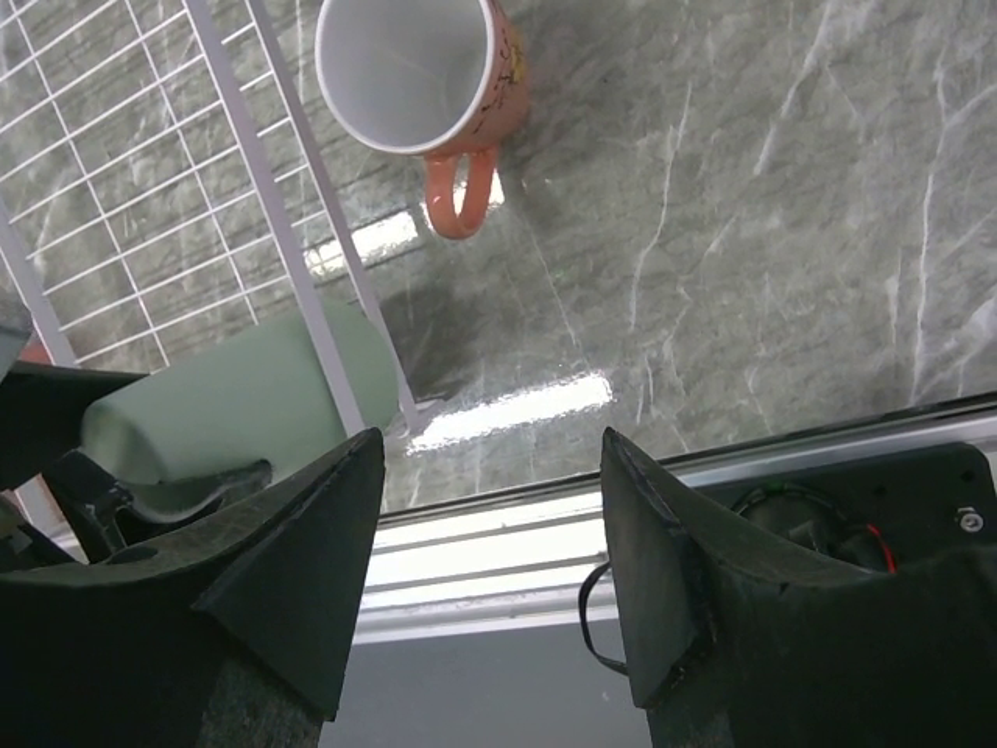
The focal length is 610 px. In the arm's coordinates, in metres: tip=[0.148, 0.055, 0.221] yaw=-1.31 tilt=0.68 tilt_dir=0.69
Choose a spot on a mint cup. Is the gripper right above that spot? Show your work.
Mint cup: pixel (218, 413)
Spot straight below the gripper: (627, 306)
Offset right in the image: about -0.150 m
Offset up in the image: about -0.030 m
Image right, in the arm's axes = (cos(yaw), sin(yaw)) = (cos(-1.31), sin(-1.31)) = (0.258, -0.966)
Image up, in the arm's axes = (-sin(yaw), cos(yaw)) = (0.966, 0.258)
Move = offset right * image right + offset up * image up = -0.150 * (0.258, -0.966) + (-0.030) * (0.966, 0.258) = (-0.068, 0.137) m
Goal = tip + move = (0.148, 0.055) + (-0.068, 0.137) = (0.080, 0.192) m
Distance to move = sqrt((-0.068)^2 + 0.137^2) = 0.153 m
Lined up (within 0.02 m)? 0.153 >= 0.02, so no
